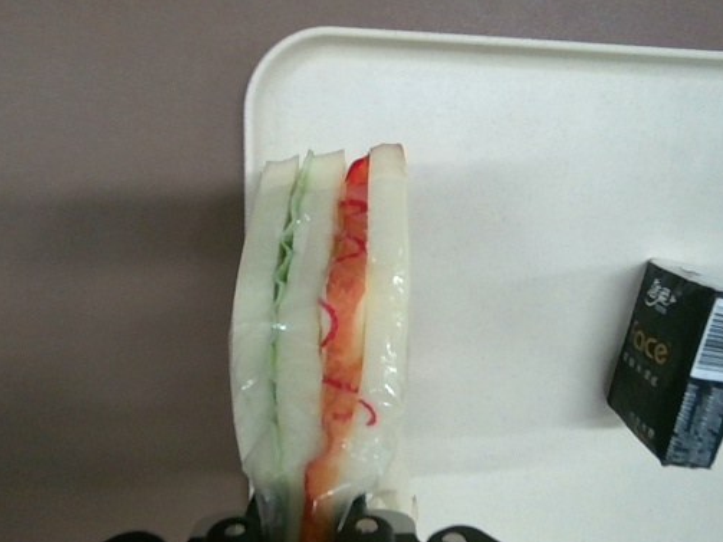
The point at column 544, row 375 is at a depth of 26.1 cm.
The point at column 644, row 347 has a depth from the camera of 23.3 cm.
The photo places the point at column 439, row 239 at a depth of 24.7 cm.
The distance separating the point at column 544, row 375 and the point at column 644, row 347 is roughly 4.8 cm.
